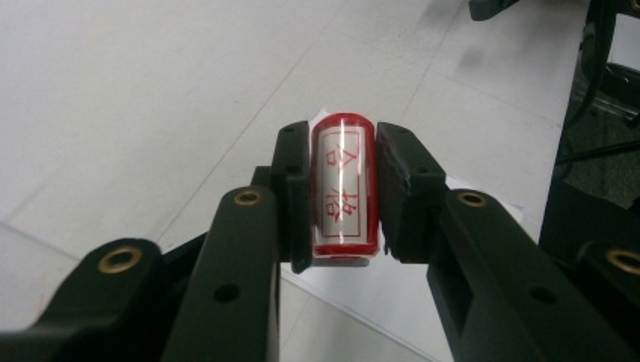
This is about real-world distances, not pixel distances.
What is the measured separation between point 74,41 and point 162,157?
0.443 feet

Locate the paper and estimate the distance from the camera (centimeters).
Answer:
[391,300], 17.8 centimeters

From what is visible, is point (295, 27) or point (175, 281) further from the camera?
point (295, 27)

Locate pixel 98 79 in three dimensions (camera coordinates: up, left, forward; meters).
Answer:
(0.075, 0.162, 0.238)

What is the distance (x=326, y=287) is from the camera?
0.588 ft

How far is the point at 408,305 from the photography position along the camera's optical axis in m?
0.178

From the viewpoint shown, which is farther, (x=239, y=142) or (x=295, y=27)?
(x=295, y=27)

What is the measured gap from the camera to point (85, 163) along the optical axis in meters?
0.207

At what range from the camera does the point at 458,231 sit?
0.233 feet

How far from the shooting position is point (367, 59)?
0.860 feet

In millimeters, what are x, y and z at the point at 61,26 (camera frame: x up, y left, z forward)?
(124, 207, 259)

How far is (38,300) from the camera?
17.1 cm

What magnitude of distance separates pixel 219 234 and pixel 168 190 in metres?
0.153

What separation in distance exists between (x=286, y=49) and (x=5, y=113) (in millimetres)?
200

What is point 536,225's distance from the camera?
20.4 cm

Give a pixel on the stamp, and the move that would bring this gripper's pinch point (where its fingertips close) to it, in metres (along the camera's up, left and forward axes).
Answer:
[343,187], offset (-0.007, -0.003, -0.004)

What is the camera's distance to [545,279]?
5.6cm

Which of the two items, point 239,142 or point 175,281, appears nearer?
point 175,281

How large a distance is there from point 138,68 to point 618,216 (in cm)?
47.0
